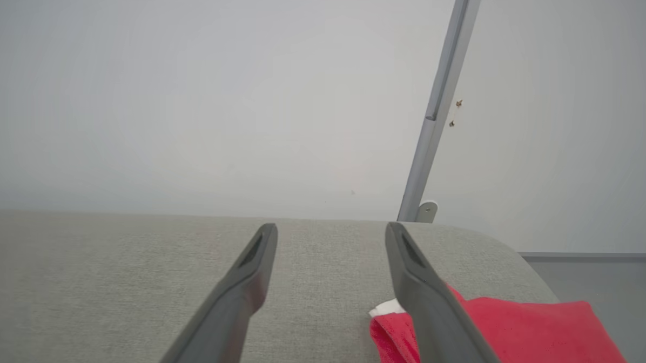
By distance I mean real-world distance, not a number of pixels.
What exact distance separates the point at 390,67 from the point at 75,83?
0.489 metres

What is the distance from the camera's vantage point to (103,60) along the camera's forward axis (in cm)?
38.3

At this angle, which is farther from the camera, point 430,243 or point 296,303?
point 430,243

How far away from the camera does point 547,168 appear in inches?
24.36

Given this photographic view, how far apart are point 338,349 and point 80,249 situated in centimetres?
32.1

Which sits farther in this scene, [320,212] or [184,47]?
[320,212]

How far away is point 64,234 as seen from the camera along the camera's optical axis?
334 mm

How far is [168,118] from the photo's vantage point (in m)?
0.439

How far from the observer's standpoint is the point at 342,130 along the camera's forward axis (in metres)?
0.482

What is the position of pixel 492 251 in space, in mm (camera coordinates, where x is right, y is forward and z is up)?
(239, 372, -98)

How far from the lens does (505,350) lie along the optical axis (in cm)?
18.6

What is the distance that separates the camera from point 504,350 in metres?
0.186

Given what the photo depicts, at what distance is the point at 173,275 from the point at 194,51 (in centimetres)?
31.2

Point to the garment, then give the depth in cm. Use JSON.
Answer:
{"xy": [519, 337], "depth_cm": 19.7}

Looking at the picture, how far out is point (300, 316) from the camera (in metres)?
0.256

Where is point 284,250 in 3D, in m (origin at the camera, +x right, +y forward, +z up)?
(-0.047, 0.333, -0.085)

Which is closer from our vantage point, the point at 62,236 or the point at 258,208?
the point at 62,236

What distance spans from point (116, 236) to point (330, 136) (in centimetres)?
34.9

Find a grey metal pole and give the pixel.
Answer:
(439,109)
